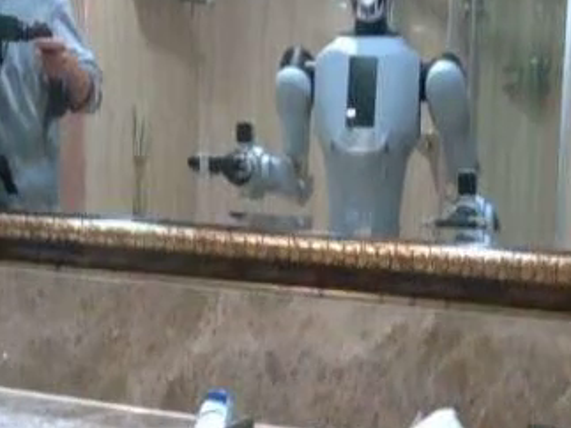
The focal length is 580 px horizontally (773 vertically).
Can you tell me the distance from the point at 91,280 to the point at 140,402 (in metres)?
0.130

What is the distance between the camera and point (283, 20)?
108.08 inches

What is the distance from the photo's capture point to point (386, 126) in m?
1.373

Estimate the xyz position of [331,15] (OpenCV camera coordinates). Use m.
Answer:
(0.209, -0.658, 2.575)

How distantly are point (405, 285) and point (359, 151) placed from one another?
0.771 meters

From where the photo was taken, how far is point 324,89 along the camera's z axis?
56.72 inches

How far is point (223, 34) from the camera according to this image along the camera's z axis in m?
2.829

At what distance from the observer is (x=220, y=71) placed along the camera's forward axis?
2825 mm

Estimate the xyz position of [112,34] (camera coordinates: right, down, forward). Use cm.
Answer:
(-63.1, -49.4, 225.2)

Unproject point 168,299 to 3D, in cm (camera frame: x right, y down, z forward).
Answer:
(-14.1, 8.0, 72.6)

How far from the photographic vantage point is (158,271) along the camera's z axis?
72.8 cm

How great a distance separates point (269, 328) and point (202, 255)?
4.04 inches

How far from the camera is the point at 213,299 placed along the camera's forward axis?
2.328 feet

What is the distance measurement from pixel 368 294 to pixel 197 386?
0.754 feet

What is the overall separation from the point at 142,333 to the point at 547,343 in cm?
48.3

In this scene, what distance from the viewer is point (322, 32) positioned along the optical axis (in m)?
2.617

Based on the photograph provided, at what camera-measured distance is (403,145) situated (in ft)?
4.580

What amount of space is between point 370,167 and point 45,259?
2.678ft
